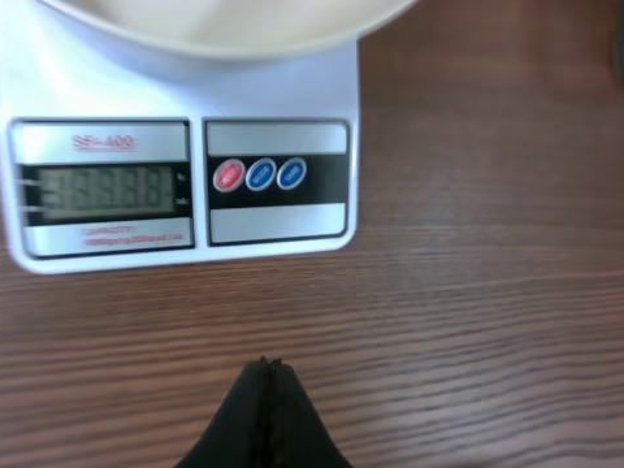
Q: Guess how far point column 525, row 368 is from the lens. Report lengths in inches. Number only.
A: 11.0
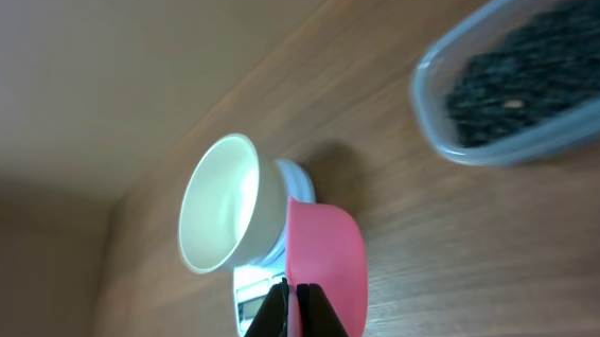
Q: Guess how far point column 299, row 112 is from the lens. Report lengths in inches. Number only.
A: 20.3
